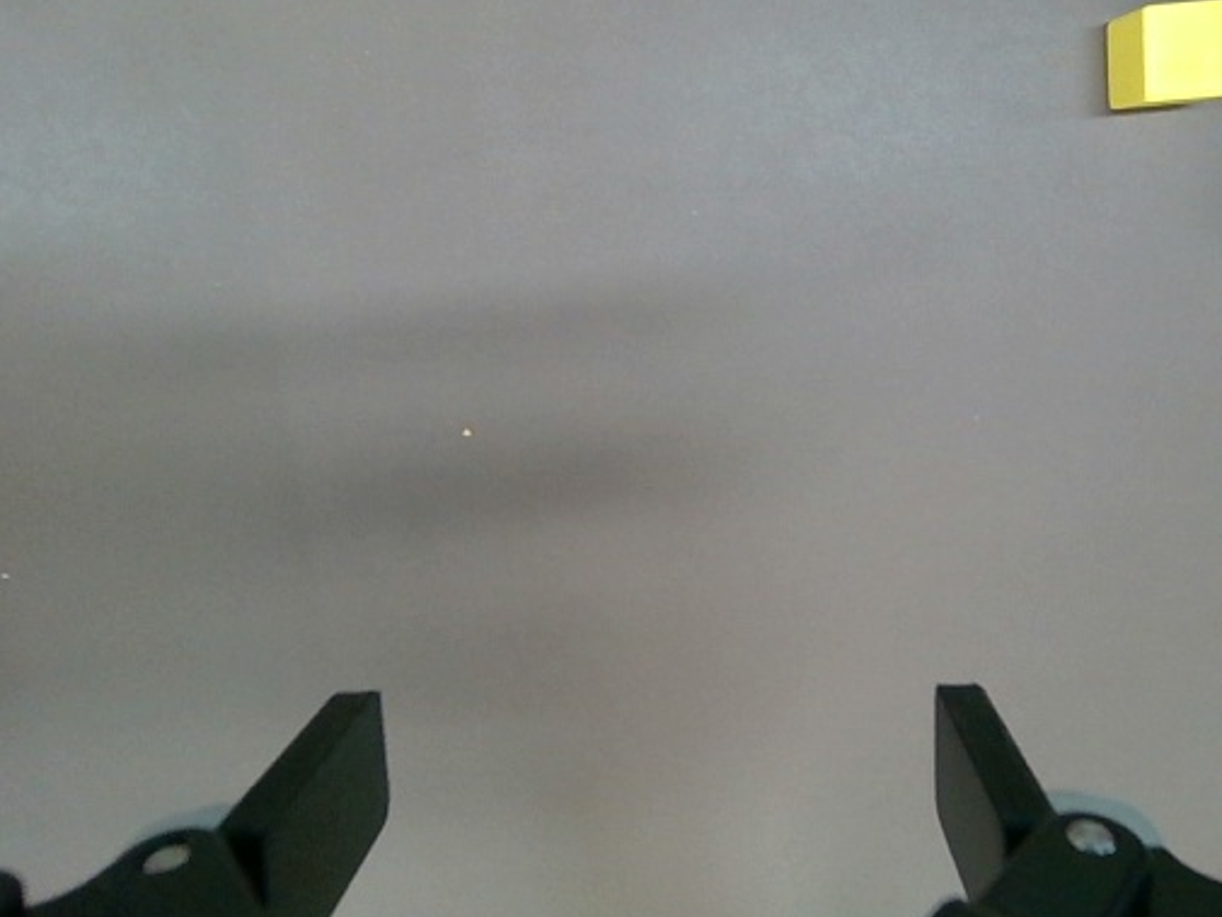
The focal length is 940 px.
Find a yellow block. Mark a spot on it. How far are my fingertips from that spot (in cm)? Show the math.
Where the fingertips would meet: at (660, 705), depth ≈ 16.4 cm
Yellow block: at (1177, 47), depth ≈ 48.8 cm
Ahead = object depth − fingertip depth = 48.8 − 16.4 = 32.4 cm
Right of the fingertips ≈ 25.0 cm
Down from the fingertips ≈ -22.6 cm
Distance = √(ahead² + right² + down²) = √(32.4² + 25.0² + (-22.6)²) = 46.7 cm
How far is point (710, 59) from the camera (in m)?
0.538
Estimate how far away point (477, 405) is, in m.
0.575
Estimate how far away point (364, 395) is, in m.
0.574
